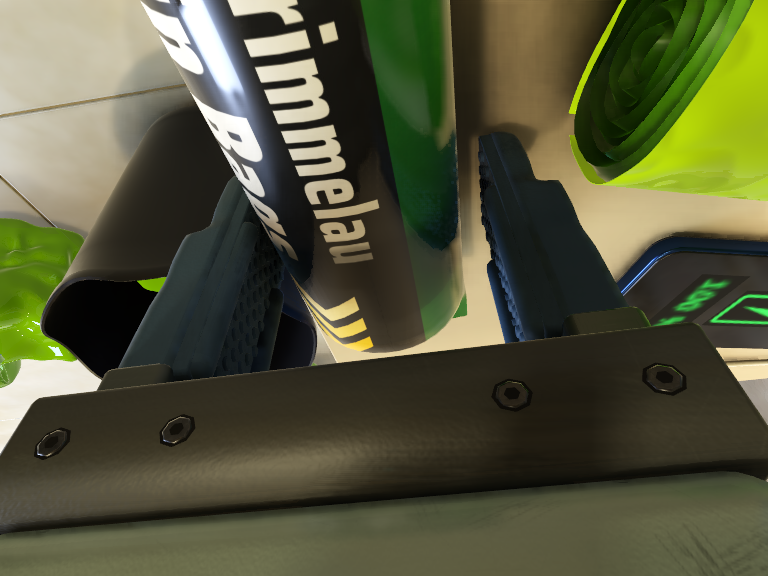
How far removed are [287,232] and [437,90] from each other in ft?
0.135

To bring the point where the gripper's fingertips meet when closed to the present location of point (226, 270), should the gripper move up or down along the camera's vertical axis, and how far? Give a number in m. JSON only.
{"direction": "down", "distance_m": 0.024}

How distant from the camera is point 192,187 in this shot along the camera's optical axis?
0.449m

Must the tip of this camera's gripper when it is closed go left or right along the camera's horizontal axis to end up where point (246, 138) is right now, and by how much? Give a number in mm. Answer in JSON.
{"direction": "left", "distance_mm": 21}

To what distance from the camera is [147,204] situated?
0.433m

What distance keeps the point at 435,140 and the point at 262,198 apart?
0.116ft

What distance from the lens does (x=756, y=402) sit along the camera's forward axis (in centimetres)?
48.4

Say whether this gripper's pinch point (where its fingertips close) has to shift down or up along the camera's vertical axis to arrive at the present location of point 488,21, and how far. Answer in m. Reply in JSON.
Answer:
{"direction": "up", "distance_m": 0.036}

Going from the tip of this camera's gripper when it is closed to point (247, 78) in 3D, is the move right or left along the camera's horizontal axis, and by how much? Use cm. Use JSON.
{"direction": "left", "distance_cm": 1.8}

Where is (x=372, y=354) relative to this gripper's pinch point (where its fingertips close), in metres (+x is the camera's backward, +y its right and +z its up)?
(-0.116, -0.004, -0.063)

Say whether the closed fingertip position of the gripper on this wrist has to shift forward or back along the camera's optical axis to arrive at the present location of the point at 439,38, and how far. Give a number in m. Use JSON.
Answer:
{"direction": "back", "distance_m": 0.069}

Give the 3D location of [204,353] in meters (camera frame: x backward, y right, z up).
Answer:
(-0.092, -0.033, -0.012)

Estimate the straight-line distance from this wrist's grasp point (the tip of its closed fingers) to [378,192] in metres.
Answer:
0.058

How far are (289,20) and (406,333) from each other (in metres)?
0.090

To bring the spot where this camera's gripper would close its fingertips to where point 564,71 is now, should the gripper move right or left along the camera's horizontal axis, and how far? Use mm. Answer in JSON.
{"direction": "right", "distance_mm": 50}

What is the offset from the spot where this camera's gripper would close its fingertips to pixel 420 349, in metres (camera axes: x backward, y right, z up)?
(-0.114, 0.021, -0.060)

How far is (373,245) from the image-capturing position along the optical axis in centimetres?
10.6

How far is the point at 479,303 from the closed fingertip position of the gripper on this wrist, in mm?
97

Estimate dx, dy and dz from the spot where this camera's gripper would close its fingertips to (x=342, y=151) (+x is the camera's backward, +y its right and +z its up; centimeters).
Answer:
(6.7, -0.5, -0.5)

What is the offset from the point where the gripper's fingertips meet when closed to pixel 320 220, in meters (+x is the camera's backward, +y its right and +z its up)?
(0.052, -0.010, -0.015)
